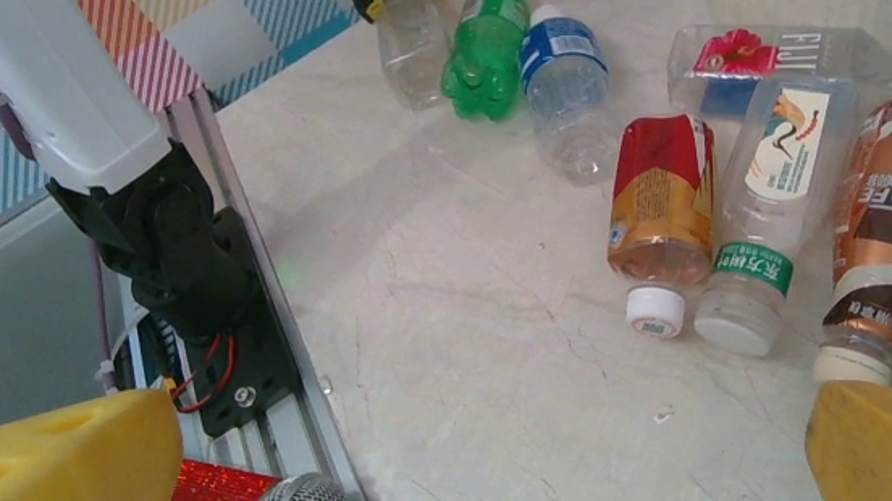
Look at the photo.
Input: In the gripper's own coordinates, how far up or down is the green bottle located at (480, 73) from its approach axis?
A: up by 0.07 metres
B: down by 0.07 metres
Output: B
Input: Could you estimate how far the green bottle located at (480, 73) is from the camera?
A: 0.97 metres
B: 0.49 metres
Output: B
